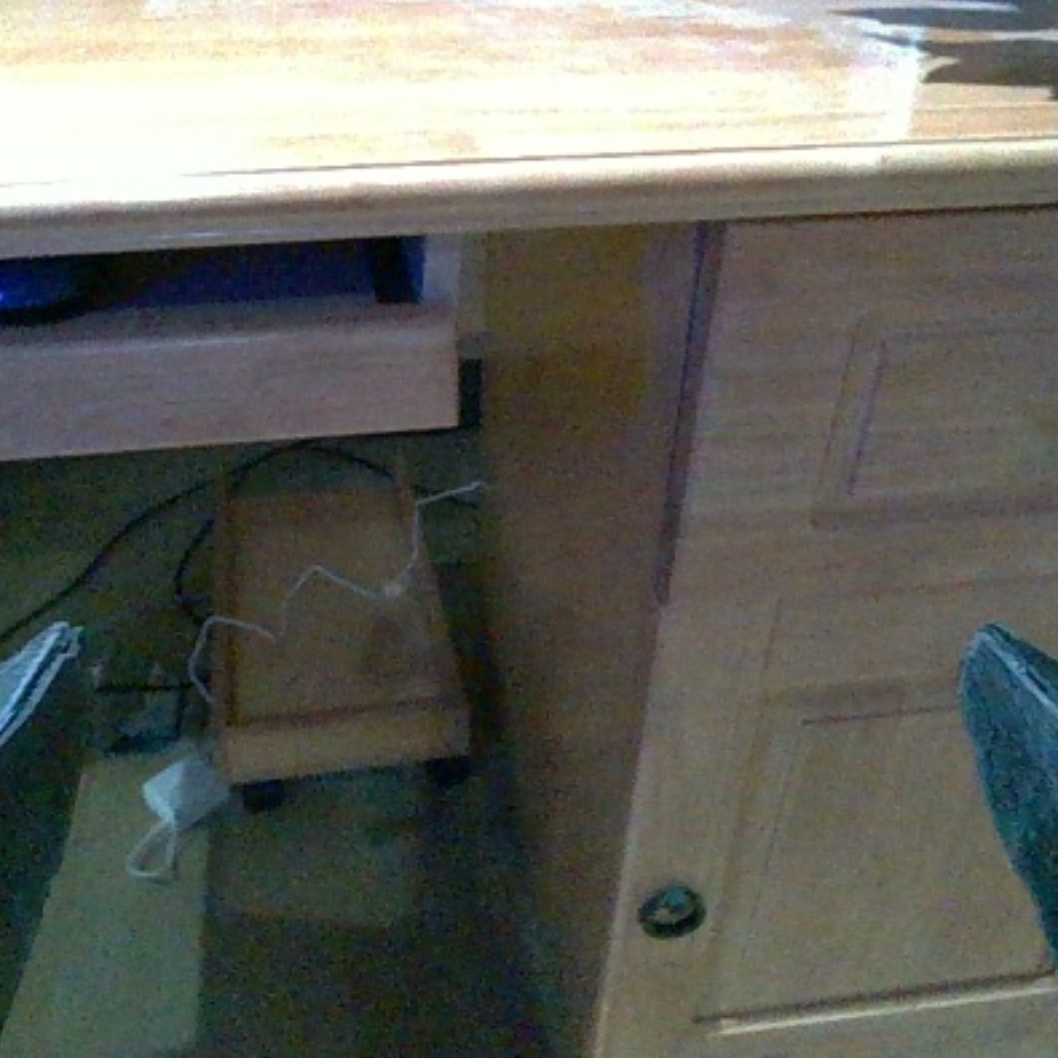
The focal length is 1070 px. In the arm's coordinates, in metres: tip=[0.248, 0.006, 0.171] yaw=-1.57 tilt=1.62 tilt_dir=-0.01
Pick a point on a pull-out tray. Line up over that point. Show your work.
Pull-out tray: at (1, 411)
Where the gripper would land: (510, 940)
Error right in the picture ~ -0.166 m
Error up in the picture ~ 0.266 m
Picture right, in the arm's axes = (cos(yaw), sin(yaw)) = (cos(-1.57), sin(-1.57)) = (0.001, -1.000)
Picture up, in the arm's axes = (-sin(yaw), cos(yaw)) = (1.000, 0.001)
Move = error right * picture right + error up * picture up = -0.166 * (0.001, -1.000) + 0.266 * (1.000, 0.001) = (0.266, 0.166) m
Goal = tip + move = (0.248, 0.006) + (0.266, 0.166) = (0.514, 0.172) m
Distance to move = sqrt(0.266**2 + 0.166**2) = 0.314 m
Lined up already (within 0.02 m)? 0.314 >= 0.02, so no
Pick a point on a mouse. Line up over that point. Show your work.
Mouse: at (28, 287)
Where the gripper would land: (510, 940)
Error right in the picture ~ -0.152 m
Error up in the picture ~ 0.281 m
Picture right, in the arm's axes = (cos(yaw), sin(yaw)) = (cos(-1.57), sin(-1.57)) = (0.001, -1.000)
Picture up, in the arm's axes = (-sin(yaw), cos(yaw)) = (1.000, 0.001)
Move = error right * picture right + error up * picture up = -0.152 * (0.001, -1.000) + 0.281 * (1.000, 0.001) = (0.281, 0.152) m
Goal = tip + move = (0.248, 0.006) + (0.281, 0.152) = (0.529, 0.158) m
Distance to move = sqrt(0.281**2 + 0.152**2) = 0.319 m
Lined up already (within 0.02 m)? 0.319 >= 0.02, so no
